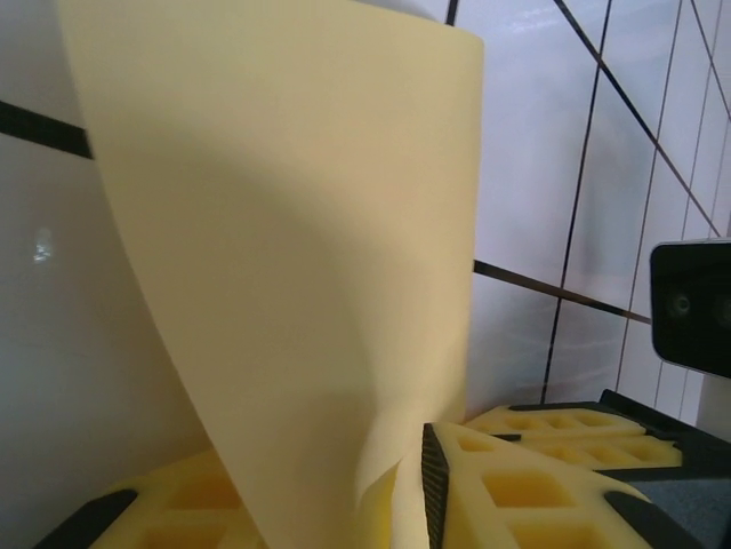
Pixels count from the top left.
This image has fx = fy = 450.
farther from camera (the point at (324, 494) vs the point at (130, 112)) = the point at (324, 494)
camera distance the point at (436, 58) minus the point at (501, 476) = 0.043 meters
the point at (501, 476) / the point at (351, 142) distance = 0.070 meters
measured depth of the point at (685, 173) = 0.317 meters
